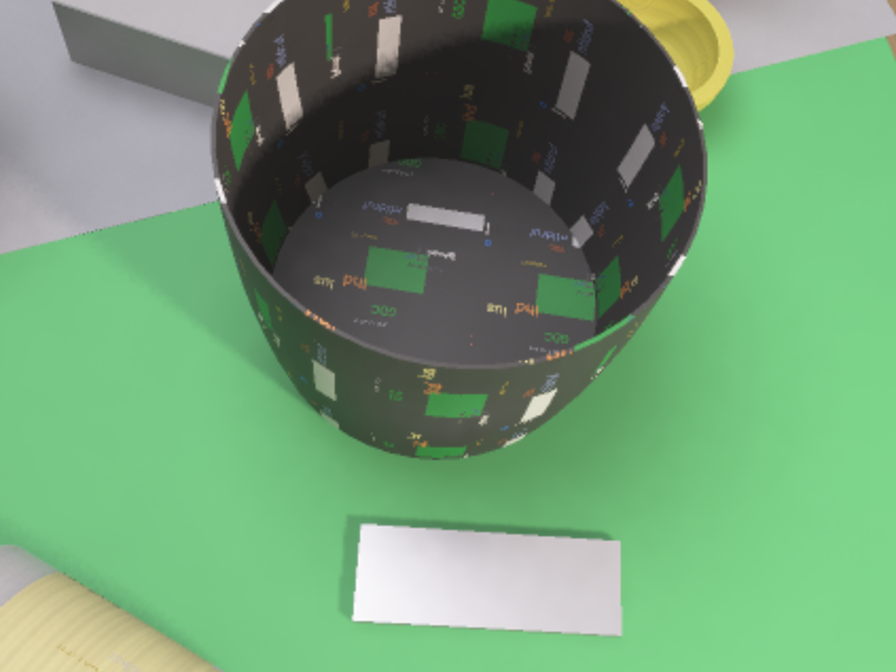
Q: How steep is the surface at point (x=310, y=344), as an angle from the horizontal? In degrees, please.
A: 88 degrees
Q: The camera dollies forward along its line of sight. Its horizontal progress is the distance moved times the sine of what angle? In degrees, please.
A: 24 degrees
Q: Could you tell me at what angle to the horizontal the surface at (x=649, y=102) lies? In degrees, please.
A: 88 degrees
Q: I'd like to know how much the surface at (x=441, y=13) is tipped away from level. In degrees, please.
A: 87 degrees
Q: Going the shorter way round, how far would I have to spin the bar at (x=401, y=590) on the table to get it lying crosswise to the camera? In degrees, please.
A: 3 degrees
